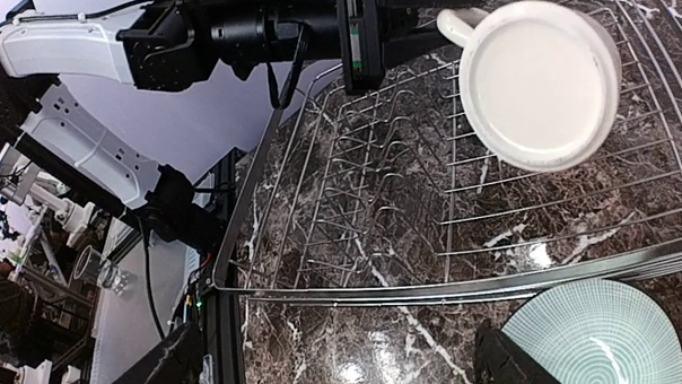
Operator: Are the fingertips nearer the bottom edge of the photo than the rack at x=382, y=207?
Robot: Yep.
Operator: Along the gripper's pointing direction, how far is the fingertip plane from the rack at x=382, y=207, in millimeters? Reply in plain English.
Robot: The rack at x=382, y=207 lies ahead of the gripper tips, along the gripper axis, by 284 millimeters.
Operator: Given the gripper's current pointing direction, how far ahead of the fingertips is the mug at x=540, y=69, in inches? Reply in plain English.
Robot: The mug at x=540, y=69 lies ahead of the gripper tips, along the gripper axis, by 5 inches.
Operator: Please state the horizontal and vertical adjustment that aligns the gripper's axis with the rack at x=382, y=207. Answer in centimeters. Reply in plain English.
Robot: In the tool frame, pointing the fingers straight at the rack at x=382, y=207 calls for a shift of 5 centimeters right and 14 centimeters down.
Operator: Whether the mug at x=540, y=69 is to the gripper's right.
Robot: Yep.
